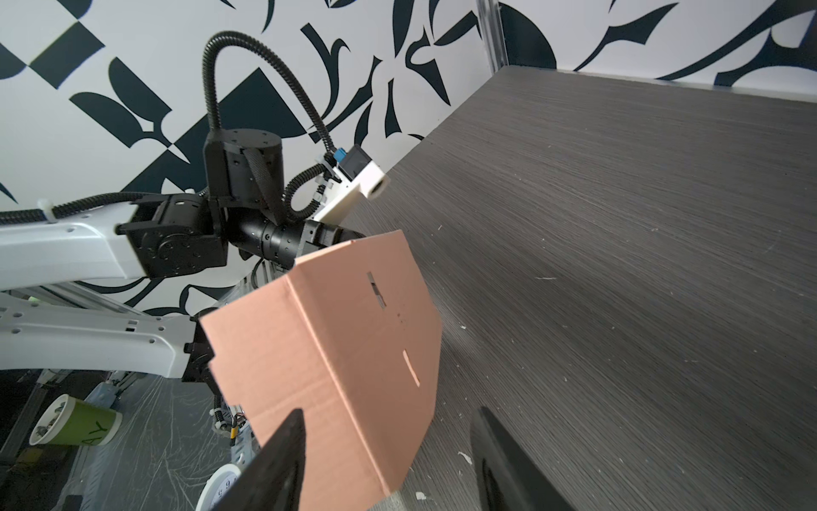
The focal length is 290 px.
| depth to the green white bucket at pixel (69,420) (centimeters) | 57 |
